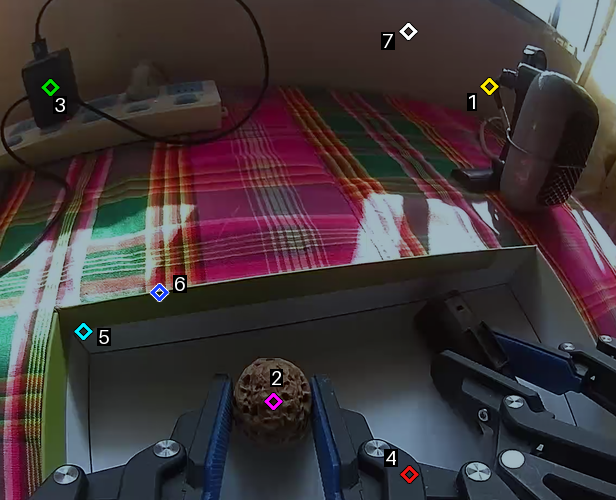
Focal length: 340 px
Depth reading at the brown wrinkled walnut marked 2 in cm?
9.7 centimeters

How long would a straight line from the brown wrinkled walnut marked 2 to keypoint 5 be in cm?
7.9 centimeters

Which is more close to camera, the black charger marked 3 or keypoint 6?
Keypoint 6

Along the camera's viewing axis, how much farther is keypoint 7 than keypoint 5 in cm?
25.0 centimeters

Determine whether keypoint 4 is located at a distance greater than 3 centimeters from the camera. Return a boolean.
True

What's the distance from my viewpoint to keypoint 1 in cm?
43.7 centimeters

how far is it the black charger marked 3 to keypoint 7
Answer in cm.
40.3 centimeters

